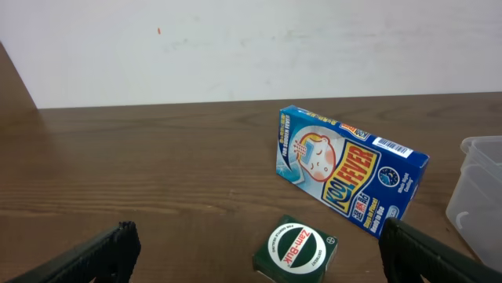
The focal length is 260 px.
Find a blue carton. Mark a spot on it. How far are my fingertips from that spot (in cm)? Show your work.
Where the fingertips would meet: pixel (250, 232), depth ≈ 9.5 cm
Blue carton: pixel (356, 170), depth ≈ 27.5 cm
Forward = object depth - fingertip depth = 27.5 - 9.5 = 18.0 cm
Right of the fingertips ≈ 11.3 cm
Down from the fingertips ≈ -0.3 cm
Total distance = sqrt(forward^2 + right^2 + down^2) = sqrt(18.0^2 + 11.3^2 + (-0.3)^2) = 21.3 cm
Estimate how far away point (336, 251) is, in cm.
26.9
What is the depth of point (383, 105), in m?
0.558
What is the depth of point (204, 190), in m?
0.358
